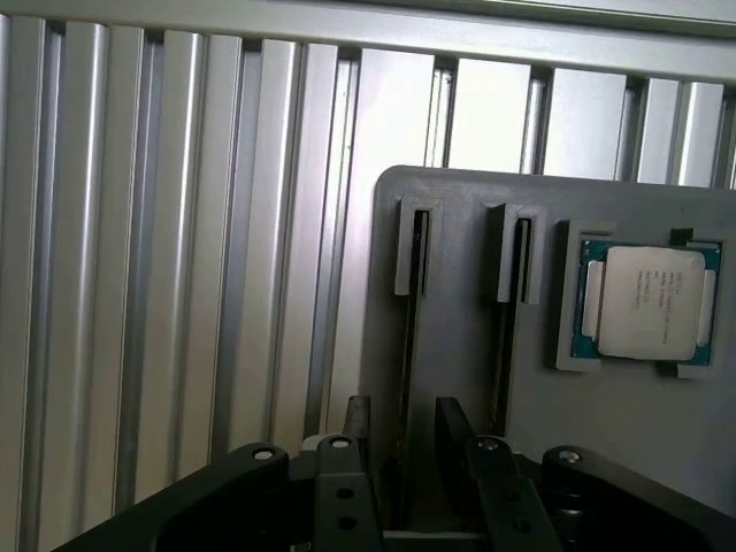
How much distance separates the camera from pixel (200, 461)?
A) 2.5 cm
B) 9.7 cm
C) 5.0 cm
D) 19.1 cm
D)
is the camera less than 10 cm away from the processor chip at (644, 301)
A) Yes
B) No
B)
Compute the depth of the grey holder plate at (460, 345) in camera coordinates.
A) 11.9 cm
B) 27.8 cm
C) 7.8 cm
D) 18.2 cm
D)
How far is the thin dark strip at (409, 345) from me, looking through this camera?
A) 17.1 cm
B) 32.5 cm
A)
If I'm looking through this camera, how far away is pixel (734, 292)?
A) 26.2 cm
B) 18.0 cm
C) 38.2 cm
B)
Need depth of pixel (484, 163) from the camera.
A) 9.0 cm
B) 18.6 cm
B)
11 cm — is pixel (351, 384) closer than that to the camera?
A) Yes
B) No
B)
